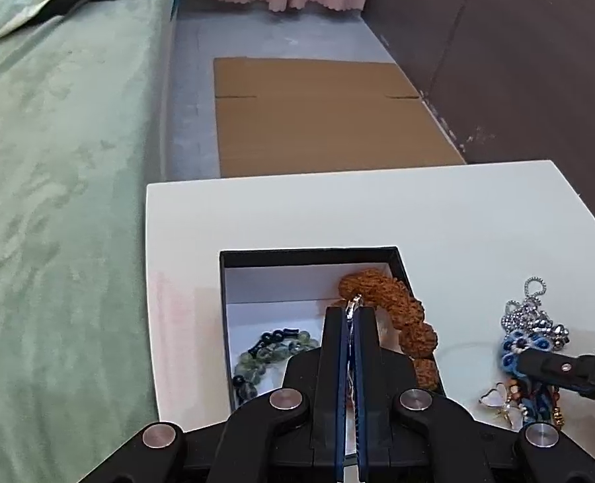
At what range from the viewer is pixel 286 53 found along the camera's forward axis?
1.369 meters

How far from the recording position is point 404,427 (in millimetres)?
75

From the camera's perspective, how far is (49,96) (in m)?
0.379

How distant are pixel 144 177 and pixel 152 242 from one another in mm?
94

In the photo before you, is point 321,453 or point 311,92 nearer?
point 321,453

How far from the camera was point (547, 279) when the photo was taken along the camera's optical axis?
0.313m

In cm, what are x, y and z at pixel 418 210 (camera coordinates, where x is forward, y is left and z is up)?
(34.5, -10.6, 2.7)

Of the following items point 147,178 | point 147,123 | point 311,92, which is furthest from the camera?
point 311,92

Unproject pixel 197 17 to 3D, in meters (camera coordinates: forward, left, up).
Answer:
(1.469, 0.440, 0.911)

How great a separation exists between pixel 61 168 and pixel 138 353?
190 millimetres

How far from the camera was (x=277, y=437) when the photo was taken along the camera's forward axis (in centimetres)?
7.5

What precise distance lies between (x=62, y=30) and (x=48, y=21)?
33 millimetres

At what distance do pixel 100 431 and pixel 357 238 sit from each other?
232 mm

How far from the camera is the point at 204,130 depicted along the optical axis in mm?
1050

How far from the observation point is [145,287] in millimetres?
274

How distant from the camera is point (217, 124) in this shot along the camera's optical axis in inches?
42.20

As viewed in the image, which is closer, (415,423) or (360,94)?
(415,423)

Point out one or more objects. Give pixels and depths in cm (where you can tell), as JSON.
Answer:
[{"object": "brown seed-bead bracelet", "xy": [409, 316]}, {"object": "green bead bracelet", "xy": [271, 355]}, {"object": "white table", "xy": [475, 209], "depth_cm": 35.5}, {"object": "black box", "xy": [311, 259], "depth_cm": 23.5}]
